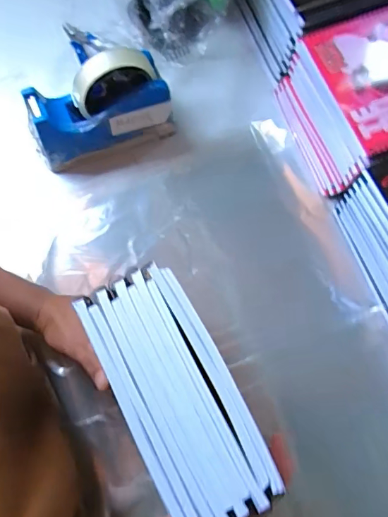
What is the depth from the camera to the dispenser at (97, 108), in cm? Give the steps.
Edges: (29, 128), (164, 80)
True size across the view ≈ 15.8 cm
Size in pixels = √((164 - 29)² + (128 - 80)²) = 143 px
Focal length ≈ 420 px
Distance from the camera = focal length × true size / size in pixels = 420 × 15.8 / 143 = 46.4 cm
